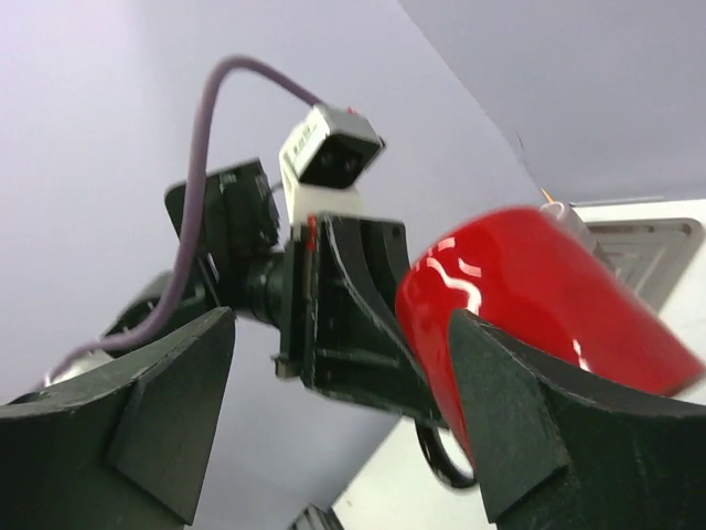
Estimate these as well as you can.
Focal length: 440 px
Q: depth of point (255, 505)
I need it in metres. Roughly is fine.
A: About 0.71 m.
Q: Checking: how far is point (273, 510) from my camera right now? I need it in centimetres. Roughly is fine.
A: About 72 cm.
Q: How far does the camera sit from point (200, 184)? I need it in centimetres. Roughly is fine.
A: About 27 cm.
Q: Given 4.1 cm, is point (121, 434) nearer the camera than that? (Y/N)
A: N.
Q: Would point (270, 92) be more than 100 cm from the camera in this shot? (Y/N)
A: N.
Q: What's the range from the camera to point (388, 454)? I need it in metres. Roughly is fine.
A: About 0.69 m.
